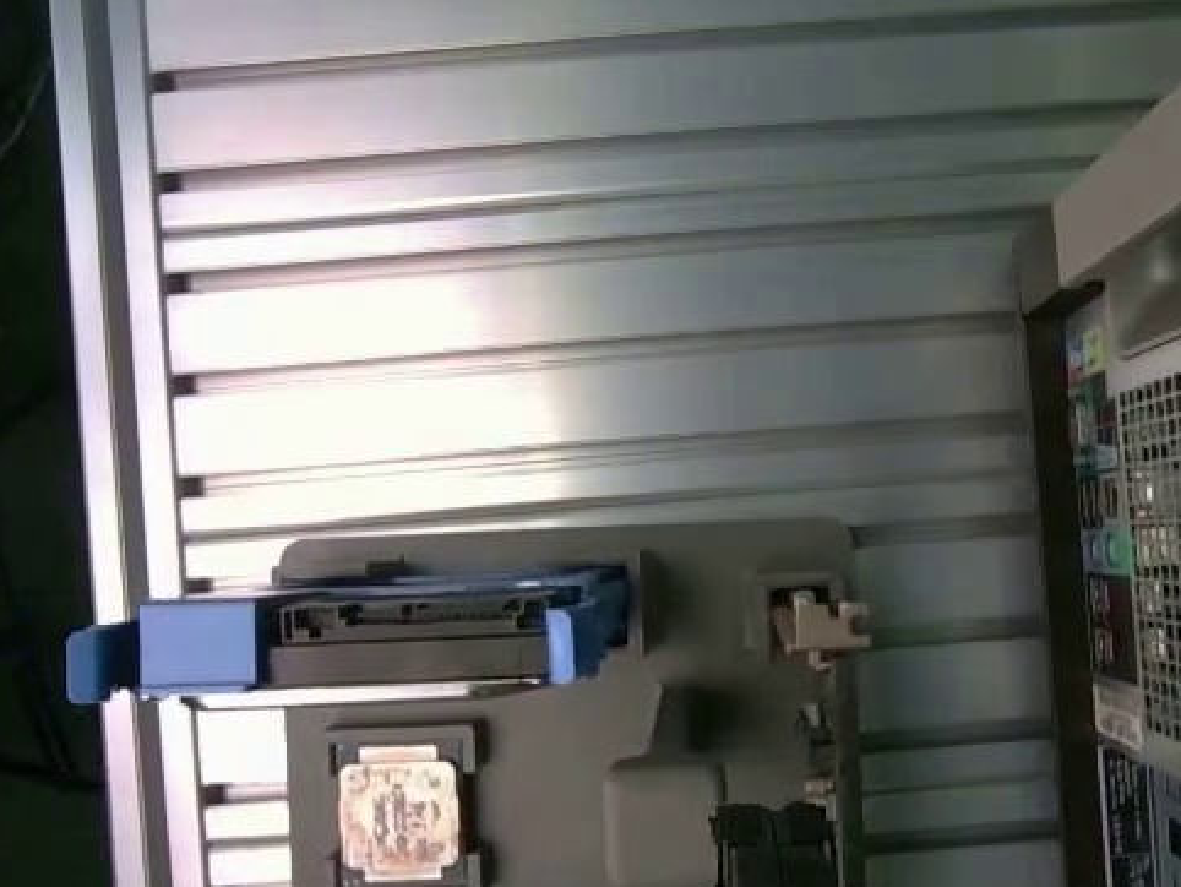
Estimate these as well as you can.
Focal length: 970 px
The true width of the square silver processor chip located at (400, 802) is 4.4 centimetres.
